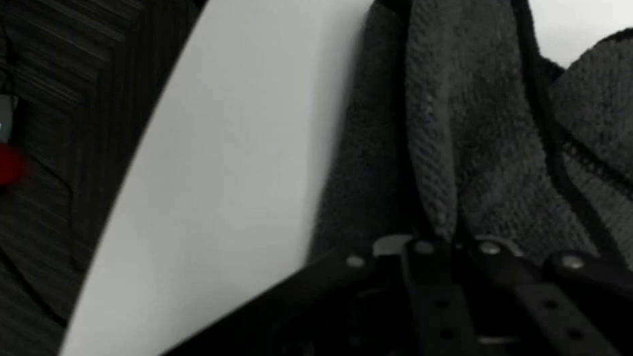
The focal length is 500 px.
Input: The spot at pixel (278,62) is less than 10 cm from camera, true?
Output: nope
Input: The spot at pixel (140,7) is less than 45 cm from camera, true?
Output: nope
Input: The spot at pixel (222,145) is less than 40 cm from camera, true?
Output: yep
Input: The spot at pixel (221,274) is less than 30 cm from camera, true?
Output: yep
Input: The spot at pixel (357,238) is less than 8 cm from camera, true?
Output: nope
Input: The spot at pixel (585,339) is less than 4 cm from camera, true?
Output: nope
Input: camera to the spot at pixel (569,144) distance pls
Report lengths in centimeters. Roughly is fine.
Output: about 17 cm
